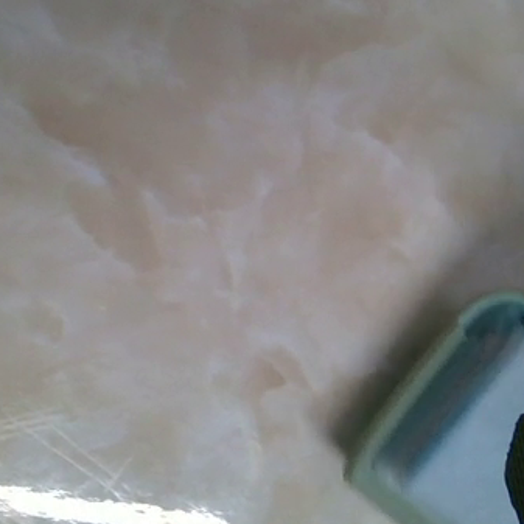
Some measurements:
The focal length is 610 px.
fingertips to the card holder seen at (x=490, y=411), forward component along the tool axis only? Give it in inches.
Approx. 3 in.

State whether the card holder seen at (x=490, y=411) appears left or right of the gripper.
Right.

